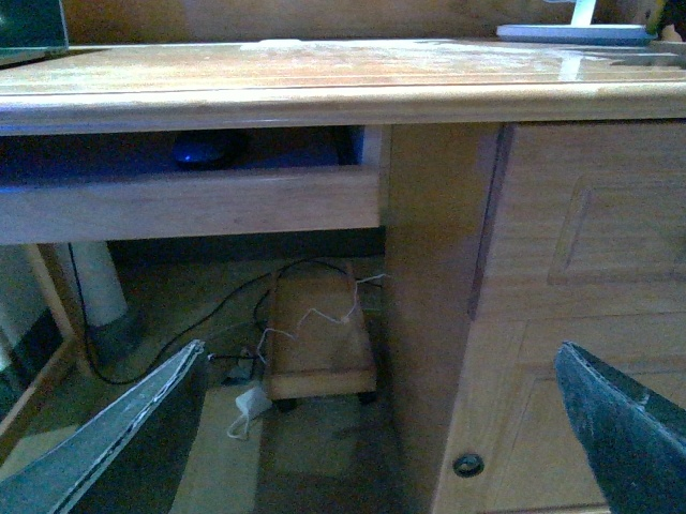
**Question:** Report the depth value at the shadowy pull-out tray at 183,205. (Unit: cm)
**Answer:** Looks like 33.2 centimetres.

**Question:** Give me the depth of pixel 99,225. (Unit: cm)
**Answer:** That's 33.0 centimetres.

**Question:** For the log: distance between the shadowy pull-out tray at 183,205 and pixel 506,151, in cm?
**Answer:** 25.6 centimetres or so.

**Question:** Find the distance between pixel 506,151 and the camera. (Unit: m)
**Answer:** The camera is 0.335 metres from pixel 506,151.

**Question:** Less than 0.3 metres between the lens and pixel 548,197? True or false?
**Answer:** false

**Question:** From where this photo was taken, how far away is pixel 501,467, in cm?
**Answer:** Around 56.3 centimetres.

